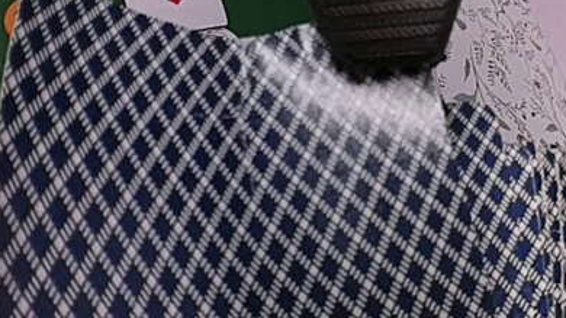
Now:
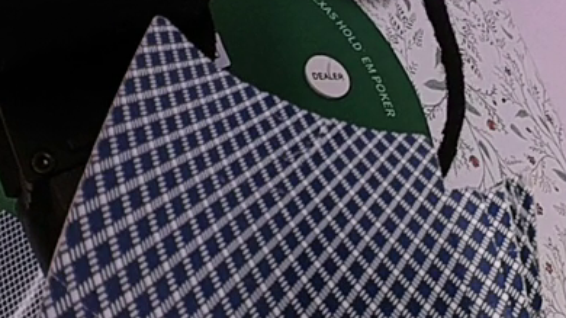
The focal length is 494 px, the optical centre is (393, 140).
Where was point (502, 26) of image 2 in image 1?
[531, 38]
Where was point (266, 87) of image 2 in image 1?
hidden
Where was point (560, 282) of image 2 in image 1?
out of view
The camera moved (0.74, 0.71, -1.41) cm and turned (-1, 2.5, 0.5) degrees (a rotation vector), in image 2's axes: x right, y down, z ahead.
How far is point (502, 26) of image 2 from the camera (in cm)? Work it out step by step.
Same point in image 1: (531, 38)
Lens distortion: too large to triangulate
Depth ≈ 74.2 cm
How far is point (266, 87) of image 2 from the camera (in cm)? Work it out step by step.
Same point in image 1: hidden, so can't triangulate
Depth ≈ 41.0 cm
